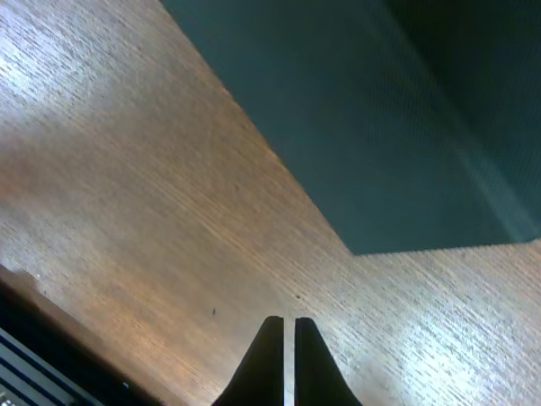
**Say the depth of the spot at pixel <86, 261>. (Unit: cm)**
about 24.4 cm

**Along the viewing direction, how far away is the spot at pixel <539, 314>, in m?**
about 0.172 m

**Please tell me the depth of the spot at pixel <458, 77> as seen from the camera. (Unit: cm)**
about 7.9 cm

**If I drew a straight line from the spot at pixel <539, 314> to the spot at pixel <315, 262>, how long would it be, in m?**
about 0.113 m

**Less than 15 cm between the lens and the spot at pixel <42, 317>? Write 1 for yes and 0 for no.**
0

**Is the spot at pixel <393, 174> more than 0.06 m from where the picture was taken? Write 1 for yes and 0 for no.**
1

